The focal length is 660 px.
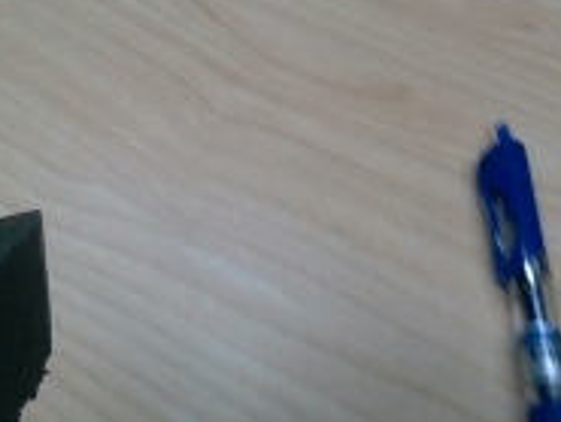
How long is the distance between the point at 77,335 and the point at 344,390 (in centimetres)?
7.2

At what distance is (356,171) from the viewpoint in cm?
21.5

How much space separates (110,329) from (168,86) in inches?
3.80

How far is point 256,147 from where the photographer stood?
21.8 cm

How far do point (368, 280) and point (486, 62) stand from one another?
0.109 m

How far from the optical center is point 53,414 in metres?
0.161

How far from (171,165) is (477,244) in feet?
0.321

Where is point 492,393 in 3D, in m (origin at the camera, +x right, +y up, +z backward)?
(0.054, -0.047, -0.171)

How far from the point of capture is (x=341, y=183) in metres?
0.211

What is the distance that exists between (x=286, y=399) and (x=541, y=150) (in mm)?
123

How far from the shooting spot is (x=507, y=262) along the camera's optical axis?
0.189 m

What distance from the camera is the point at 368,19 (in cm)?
26.3

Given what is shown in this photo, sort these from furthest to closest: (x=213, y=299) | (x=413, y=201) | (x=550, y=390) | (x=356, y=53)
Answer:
1. (x=356, y=53)
2. (x=413, y=201)
3. (x=213, y=299)
4. (x=550, y=390)

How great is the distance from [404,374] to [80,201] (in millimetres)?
109

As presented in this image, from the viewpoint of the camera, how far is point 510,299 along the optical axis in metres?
0.185

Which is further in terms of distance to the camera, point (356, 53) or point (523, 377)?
point (356, 53)

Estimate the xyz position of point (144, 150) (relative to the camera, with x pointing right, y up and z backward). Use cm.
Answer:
(-4.5, 2.0, -21.5)

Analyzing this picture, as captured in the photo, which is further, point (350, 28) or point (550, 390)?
point (350, 28)

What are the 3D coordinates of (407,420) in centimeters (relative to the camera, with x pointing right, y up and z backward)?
(3.2, -5.2, -16.6)

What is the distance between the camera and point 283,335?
0.178 m

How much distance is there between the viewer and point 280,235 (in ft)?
0.648

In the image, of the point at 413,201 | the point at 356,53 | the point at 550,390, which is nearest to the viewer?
the point at 550,390

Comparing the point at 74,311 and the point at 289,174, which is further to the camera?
the point at 289,174
